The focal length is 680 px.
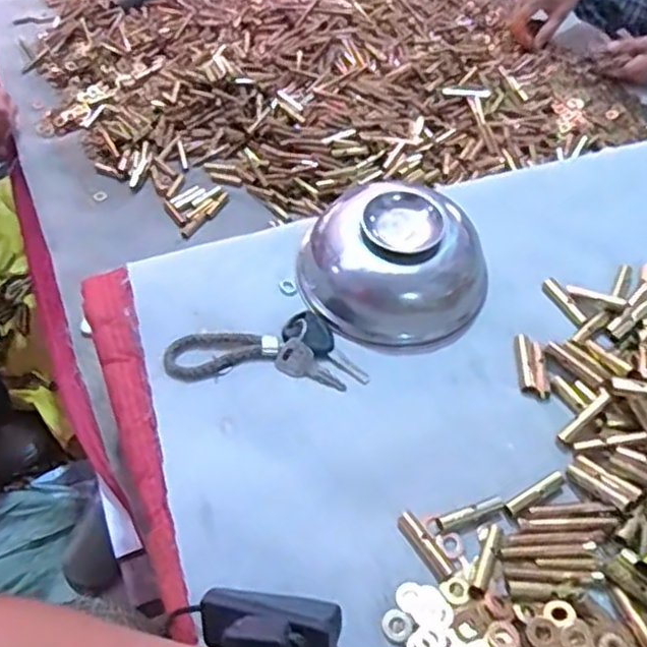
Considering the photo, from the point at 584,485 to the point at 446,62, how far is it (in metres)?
0.71

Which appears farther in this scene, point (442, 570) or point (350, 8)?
point (350, 8)

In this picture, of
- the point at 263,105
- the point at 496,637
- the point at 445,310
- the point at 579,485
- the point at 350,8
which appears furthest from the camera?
the point at 350,8

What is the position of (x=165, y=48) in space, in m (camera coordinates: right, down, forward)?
(-0.237, -0.412, 1.012)

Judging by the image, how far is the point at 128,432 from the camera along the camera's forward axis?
45.0cm

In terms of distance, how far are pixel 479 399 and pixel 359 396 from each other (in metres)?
0.08

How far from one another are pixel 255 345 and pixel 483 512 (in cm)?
18.3

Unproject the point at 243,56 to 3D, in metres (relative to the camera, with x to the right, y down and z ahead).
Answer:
(-0.113, -0.376, 0.958)

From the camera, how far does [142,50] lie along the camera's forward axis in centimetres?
101.1

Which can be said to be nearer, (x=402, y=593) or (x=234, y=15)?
(x=402, y=593)

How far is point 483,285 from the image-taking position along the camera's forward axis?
1.717 feet

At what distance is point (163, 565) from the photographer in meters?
0.41

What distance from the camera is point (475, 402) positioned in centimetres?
47.7

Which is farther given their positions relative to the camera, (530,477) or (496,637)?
(530,477)

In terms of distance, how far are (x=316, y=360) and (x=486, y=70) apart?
66.5 centimetres

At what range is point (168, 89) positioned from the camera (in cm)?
92.6

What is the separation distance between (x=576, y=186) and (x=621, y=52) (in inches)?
22.23

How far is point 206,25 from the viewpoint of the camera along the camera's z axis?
102.3 centimetres

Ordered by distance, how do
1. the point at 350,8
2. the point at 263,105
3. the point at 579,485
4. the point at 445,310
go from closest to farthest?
the point at 579,485, the point at 445,310, the point at 263,105, the point at 350,8

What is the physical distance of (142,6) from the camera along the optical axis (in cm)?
106.2

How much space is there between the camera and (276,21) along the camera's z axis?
1.02 metres

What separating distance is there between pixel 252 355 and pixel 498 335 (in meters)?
0.18

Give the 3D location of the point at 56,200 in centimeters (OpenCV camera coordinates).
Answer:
(-33.4, -15.3, 83.6)
